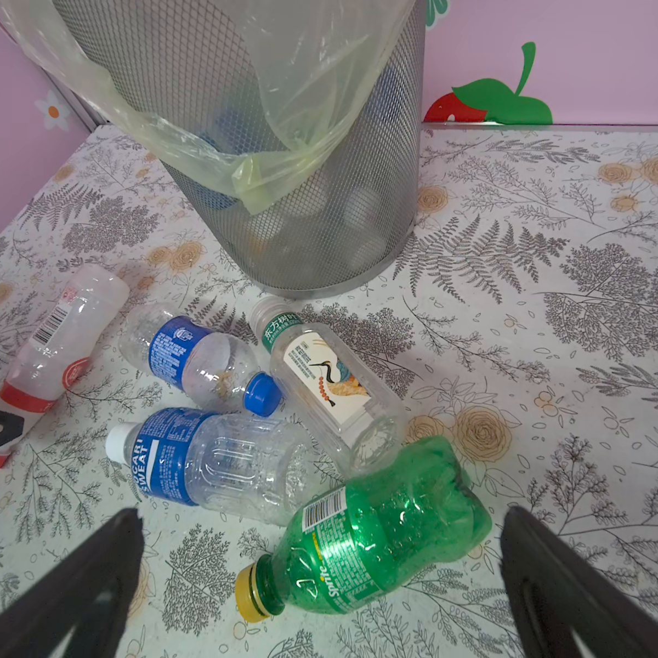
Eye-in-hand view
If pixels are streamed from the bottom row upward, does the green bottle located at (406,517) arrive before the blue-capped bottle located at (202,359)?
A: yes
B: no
A: yes
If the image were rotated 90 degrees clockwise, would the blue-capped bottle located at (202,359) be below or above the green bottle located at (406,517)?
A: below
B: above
B: above
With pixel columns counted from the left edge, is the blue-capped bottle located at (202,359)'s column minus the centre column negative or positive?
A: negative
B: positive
A: negative
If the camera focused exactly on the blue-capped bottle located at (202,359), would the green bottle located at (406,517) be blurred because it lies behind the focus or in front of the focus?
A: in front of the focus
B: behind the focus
A: in front of the focus
